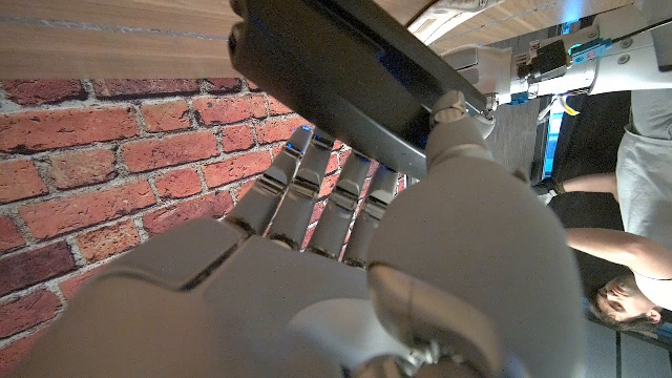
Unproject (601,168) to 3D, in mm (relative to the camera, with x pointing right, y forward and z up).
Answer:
(1564, 1400, 159)

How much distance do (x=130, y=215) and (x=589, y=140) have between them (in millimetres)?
2191

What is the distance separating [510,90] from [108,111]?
0.684 metres

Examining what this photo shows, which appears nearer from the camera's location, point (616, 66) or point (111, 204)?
point (616, 66)

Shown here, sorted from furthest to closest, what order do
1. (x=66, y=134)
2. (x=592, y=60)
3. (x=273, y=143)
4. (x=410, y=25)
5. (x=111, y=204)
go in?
1. (x=273, y=143)
2. (x=111, y=204)
3. (x=66, y=134)
4. (x=410, y=25)
5. (x=592, y=60)

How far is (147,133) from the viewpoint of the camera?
49.1 centimetres

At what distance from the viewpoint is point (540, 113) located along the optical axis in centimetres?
151.1

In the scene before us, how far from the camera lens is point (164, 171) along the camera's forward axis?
0.517 meters

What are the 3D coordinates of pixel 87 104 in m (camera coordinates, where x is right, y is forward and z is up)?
(-0.466, 0.430, 0.158)

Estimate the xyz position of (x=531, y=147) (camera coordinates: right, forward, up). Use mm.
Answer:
(1326, 1617, 318)

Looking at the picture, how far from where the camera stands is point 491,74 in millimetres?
304

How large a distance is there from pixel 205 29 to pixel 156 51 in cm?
10.8

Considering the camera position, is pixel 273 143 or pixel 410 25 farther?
pixel 273 143

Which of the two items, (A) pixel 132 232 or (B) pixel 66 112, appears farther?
(A) pixel 132 232

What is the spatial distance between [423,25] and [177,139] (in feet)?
1.770

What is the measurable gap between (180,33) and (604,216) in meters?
2.125

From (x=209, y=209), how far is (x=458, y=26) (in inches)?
26.00

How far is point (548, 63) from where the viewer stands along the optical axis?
0.248 meters

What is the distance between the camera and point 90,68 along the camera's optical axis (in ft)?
1.224

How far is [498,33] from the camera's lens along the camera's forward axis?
0.543 m

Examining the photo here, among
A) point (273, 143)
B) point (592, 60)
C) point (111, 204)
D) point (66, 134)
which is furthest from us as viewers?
point (273, 143)

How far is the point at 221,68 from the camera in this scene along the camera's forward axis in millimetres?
486

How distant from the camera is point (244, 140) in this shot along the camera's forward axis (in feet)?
2.054
